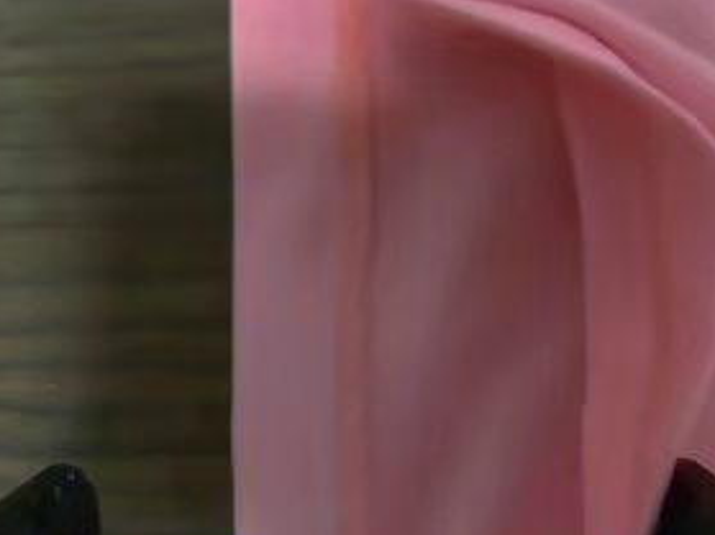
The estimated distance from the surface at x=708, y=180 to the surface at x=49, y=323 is nine centimetres.
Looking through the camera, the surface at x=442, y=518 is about eleven centimetres away.
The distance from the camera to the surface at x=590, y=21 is eleven centimetres.
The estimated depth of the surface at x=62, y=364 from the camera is twelve centimetres.
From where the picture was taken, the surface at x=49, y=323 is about twelve centimetres away.
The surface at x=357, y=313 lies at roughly eleven centimetres from the camera.
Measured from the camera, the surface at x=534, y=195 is eleven centimetres away.
